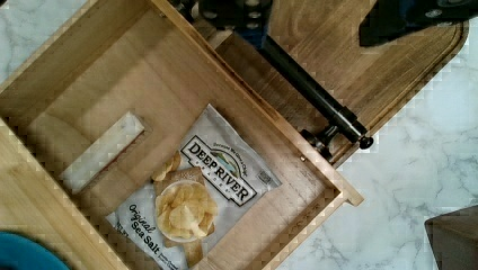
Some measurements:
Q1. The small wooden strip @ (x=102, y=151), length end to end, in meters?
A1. 0.12 m.

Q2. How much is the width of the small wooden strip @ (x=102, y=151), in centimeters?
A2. 3 cm.

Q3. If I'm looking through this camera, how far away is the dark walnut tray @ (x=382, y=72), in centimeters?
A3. 45 cm.

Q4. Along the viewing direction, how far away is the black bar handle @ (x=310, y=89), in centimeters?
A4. 38 cm.

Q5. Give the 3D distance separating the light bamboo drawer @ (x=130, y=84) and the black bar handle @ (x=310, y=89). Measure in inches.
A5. 9 in.

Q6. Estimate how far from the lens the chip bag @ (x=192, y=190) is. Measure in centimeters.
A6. 41 cm.

